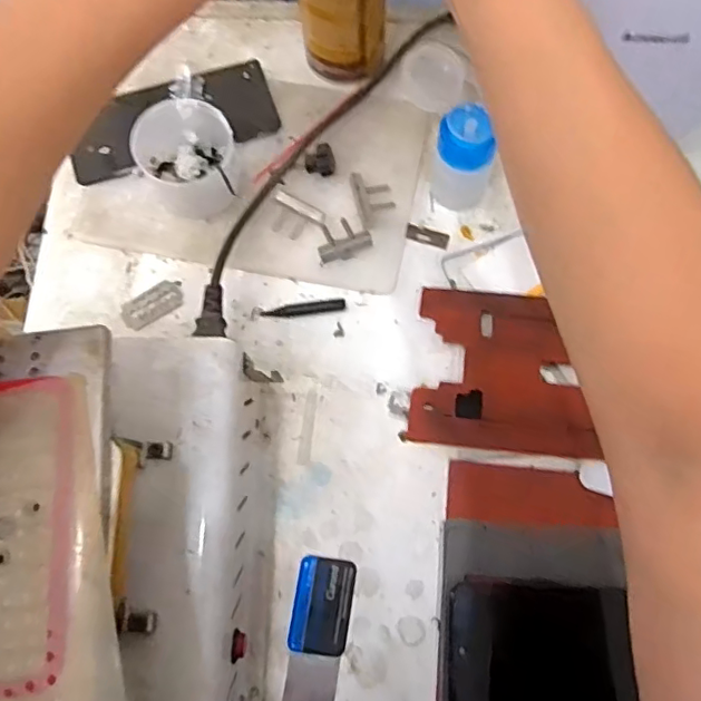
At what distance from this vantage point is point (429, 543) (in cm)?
38.9

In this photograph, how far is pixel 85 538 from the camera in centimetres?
25.4

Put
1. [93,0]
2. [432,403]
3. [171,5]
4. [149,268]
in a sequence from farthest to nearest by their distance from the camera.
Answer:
[149,268]
[432,403]
[171,5]
[93,0]

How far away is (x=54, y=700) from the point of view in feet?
0.764

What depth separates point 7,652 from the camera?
0.239 metres

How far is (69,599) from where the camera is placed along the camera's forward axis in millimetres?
246

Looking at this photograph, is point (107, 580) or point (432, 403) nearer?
point (107, 580)

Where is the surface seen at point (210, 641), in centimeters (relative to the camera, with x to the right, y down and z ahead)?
(-6.7, 14.1, 30.6)

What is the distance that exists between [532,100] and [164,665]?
30.0 centimetres

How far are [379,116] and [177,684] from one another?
0.401 meters

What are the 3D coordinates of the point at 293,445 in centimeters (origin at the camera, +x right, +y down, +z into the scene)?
(-3.6, 6.2, 41.2)

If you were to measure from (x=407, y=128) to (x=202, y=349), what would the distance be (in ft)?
0.826

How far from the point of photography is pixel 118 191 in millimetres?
467

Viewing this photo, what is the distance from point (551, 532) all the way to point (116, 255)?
35.1 cm

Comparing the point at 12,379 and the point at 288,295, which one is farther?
the point at 288,295

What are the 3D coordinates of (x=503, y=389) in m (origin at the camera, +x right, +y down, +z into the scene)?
(0.102, 0.026, 0.407)

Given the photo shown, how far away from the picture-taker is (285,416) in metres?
0.417

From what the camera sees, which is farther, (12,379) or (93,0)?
(12,379)

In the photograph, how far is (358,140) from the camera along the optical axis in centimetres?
47.4

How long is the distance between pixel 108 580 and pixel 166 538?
0.195 ft

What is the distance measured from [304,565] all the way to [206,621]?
0.088 metres

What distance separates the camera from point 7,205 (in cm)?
23.6

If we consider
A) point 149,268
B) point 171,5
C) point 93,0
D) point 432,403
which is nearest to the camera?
point 93,0
